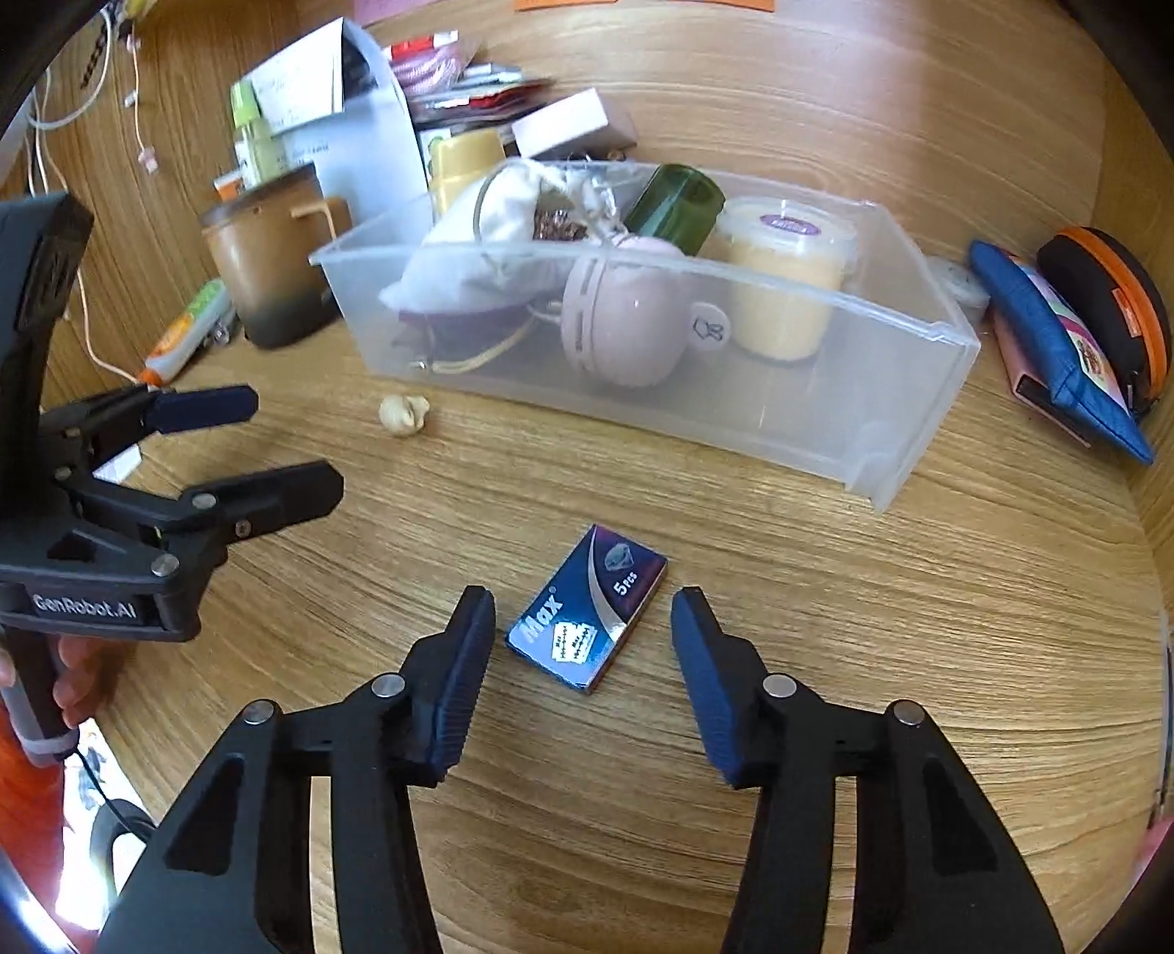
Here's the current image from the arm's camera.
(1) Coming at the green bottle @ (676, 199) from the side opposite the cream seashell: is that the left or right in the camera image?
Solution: Right
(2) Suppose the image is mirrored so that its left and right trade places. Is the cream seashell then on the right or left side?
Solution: Right
